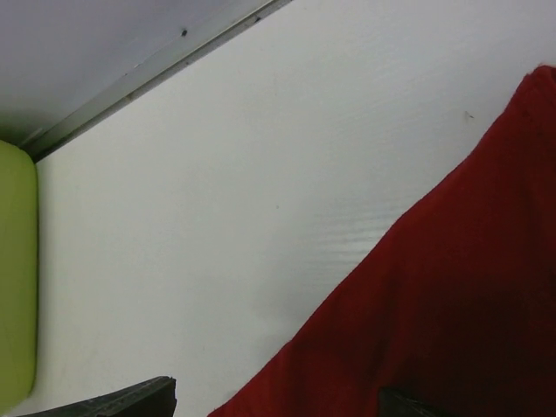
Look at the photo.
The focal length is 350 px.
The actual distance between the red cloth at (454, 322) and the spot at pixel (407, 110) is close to 3.2 in.
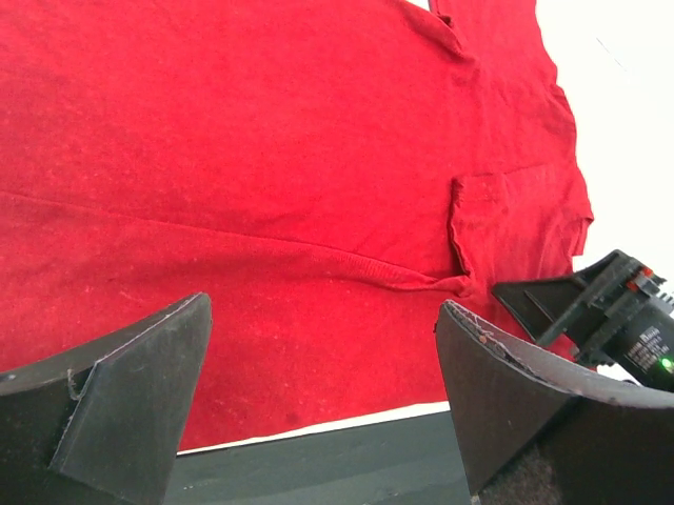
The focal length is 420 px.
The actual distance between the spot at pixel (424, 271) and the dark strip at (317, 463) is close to 7.1 in.
